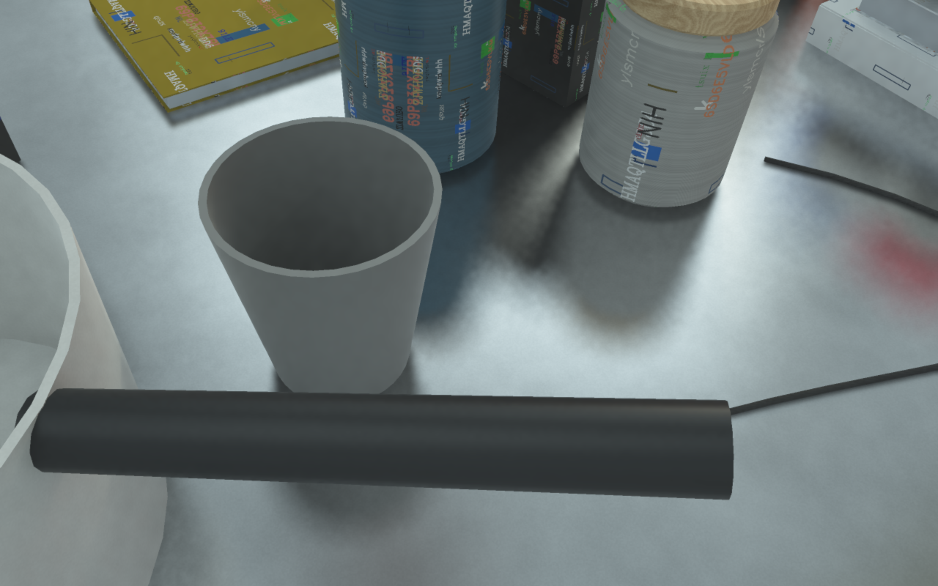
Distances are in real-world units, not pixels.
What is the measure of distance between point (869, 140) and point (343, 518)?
38.1cm

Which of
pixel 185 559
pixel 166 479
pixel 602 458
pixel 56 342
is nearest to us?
pixel 602 458

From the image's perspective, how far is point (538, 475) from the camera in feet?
0.578

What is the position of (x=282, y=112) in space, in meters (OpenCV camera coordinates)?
(-0.111, -0.107, 0.474)

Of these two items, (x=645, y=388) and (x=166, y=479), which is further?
(x=645, y=388)

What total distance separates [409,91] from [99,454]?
25.0 cm

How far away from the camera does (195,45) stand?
0.498 m

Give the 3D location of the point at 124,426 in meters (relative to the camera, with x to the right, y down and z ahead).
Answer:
(-0.084, 0.033, 0.194)

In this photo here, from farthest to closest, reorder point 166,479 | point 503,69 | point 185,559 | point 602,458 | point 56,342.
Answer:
point 503,69, point 56,342, point 166,479, point 185,559, point 602,458

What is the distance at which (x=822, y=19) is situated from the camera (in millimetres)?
536

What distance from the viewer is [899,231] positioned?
0.427 metres

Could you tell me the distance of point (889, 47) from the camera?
505 mm

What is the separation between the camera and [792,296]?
15.48 inches

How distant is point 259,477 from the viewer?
0.192 m

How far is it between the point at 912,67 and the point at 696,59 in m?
0.227

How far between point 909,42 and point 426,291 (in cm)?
35.9

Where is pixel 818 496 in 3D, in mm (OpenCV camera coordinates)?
(141, 82, 321)

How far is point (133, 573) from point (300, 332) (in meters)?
0.099

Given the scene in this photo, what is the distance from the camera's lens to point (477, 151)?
44.0 centimetres

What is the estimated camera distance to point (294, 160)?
32.3 centimetres

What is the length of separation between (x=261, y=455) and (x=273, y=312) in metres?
0.104
